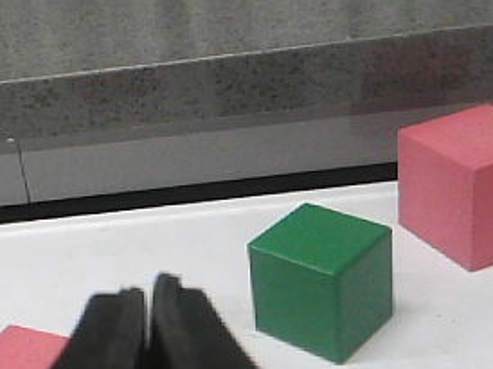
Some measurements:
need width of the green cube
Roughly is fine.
Roughly 7 centimeters
